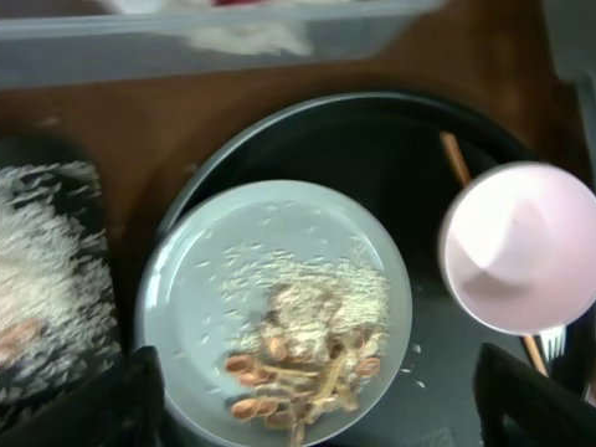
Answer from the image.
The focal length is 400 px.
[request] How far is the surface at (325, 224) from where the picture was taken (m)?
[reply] 0.301 m
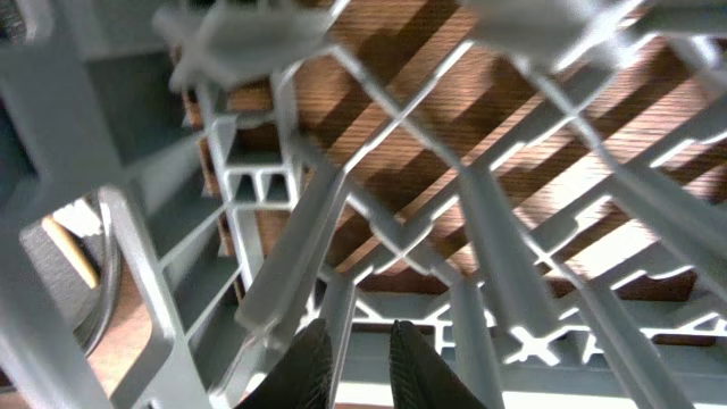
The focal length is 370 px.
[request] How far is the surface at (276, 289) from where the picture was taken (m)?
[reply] 0.081 m
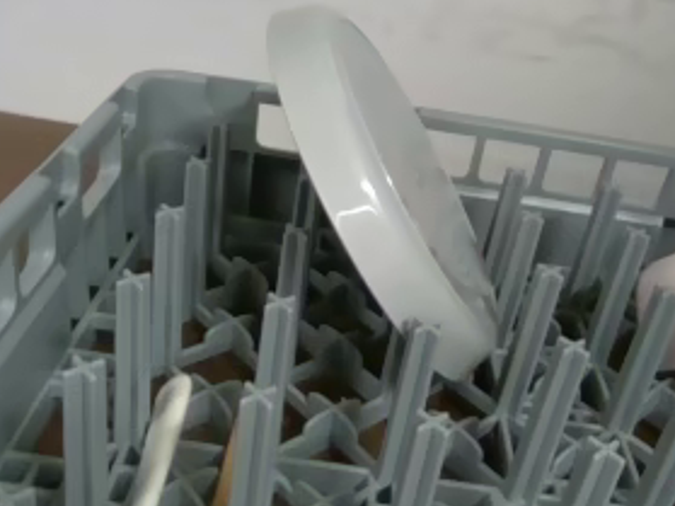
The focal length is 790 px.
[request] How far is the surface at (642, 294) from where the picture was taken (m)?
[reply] 0.384 m
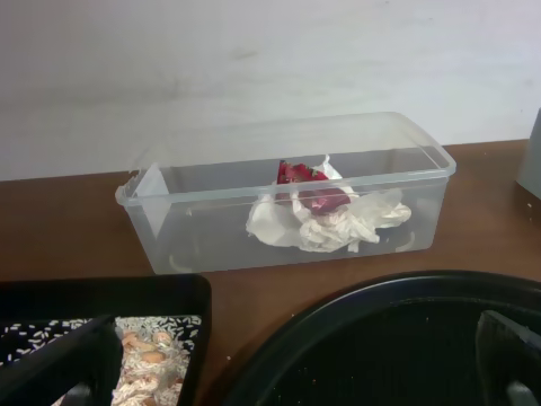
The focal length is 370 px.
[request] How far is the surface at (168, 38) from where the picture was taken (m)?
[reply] 0.524 m
